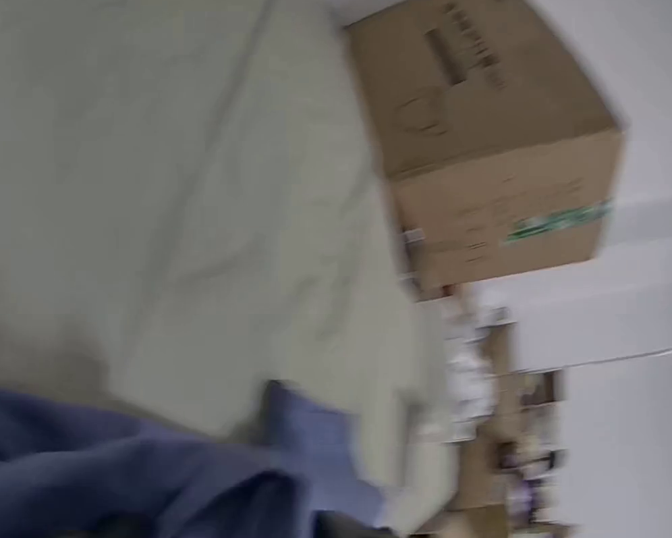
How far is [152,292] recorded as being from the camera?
0.538 ft

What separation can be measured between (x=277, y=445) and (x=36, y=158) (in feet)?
0.675

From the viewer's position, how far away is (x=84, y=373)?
0.394 ft

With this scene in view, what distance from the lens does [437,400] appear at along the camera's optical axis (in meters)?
0.688

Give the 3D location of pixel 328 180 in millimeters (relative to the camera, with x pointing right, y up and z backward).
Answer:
(-5, 100, -434)

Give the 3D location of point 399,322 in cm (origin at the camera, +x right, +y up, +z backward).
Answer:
(9.8, -7.7, -58.3)

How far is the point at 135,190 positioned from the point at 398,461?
465 mm

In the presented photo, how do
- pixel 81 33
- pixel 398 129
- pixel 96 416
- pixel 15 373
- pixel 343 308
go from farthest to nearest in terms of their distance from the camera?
pixel 398 129 > pixel 343 308 > pixel 81 33 > pixel 96 416 > pixel 15 373

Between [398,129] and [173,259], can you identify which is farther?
[398,129]

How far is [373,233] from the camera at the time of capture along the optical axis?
1.798 feet

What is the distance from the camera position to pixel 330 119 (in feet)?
1.703

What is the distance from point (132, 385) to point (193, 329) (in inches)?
1.95

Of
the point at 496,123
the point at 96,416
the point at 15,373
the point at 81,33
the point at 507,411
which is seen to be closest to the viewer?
the point at 15,373

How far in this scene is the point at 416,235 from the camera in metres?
0.880

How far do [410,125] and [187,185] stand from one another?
2.162ft

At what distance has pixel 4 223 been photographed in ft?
0.343

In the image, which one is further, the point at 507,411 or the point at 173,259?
the point at 507,411

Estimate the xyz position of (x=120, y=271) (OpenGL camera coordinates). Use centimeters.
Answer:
(-9.3, 0.2, -15.0)

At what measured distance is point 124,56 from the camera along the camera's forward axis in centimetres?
18.8

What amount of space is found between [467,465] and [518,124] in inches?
47.34

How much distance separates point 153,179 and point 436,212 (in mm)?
695

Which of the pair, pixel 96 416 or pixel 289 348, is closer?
pixel 96 416

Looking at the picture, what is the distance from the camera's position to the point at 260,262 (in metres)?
0.258
